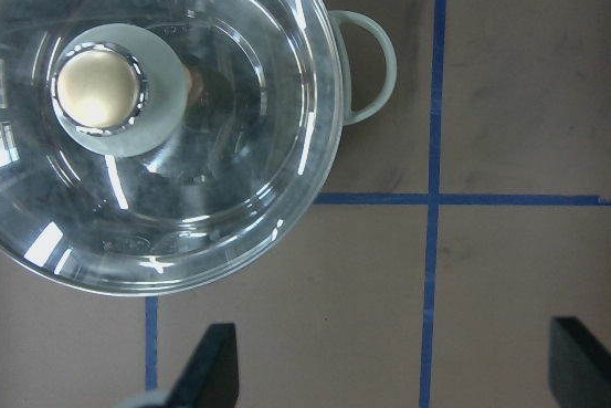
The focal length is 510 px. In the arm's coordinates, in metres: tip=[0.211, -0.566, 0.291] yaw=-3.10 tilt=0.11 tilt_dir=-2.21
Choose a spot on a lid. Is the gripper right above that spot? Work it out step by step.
Lid: at (169, 106)
Where the gripper would land: (343, 207)
Offset right in the image: about -0.097 m
Offset up in the image: about 0.078 m
Image right, in the arm's axes = (cos(yaw), sin(yaw)) = (cos(-3.10), sin(-3.10)) = (-0.999, -0.042)
Image up, in the arm's axes = (-sin(yaw), cos(yaw)) = (0.042, -0.999)
Move = offset right * image right + offset up * image up = -0.097 * (-0.999, -0.042) + 0.078 * (0.042, -0.999) = (0.100, -0.074) m
Target = tip + move = (0.211, -0.566) + (0.100, -0.074) = (0.311, -0.640) m
Distance to move = sqrt(0.100^2 + (-0.074)^2) = 0.124 m
Lined up (within 0.02 m)? 0.124 >= 0.02, so no
